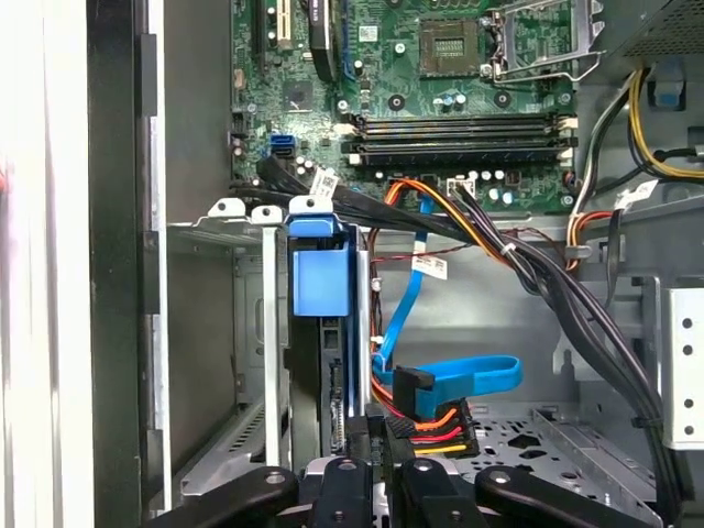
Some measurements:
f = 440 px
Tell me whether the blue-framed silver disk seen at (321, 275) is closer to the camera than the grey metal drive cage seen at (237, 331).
Yes
